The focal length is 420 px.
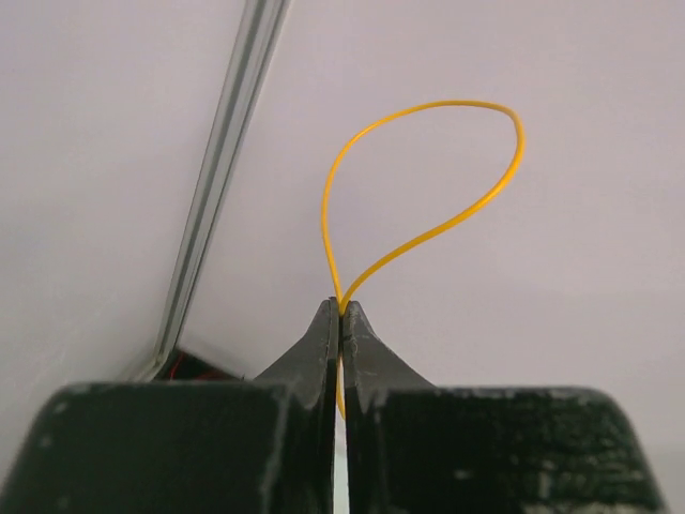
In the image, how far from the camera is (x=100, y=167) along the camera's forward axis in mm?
353

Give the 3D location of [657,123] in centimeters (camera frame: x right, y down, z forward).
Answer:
(30.1, -13.2, 40.0)

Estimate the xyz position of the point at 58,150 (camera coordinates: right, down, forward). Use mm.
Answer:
(-209, -80, 301)

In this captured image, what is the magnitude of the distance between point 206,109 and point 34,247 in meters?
0.229

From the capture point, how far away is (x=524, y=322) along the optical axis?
1.774 ft

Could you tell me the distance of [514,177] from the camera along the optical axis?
459 millimetres

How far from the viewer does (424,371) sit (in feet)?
2.051

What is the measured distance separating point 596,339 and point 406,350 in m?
0.248

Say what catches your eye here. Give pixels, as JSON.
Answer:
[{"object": "thin yellow cable", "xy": [428, 230]}]

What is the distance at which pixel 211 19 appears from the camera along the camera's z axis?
38.6 centimetres

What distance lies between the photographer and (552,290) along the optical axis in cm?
51.0

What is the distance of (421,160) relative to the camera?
1.561 feet

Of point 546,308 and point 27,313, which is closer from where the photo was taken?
point 27,313

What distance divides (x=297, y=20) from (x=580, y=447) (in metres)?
0.494

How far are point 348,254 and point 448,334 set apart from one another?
180 millimetres

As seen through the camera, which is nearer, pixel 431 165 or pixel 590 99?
pixel 590 99

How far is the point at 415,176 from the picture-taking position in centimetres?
48.7

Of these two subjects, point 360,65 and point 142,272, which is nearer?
point 360,65
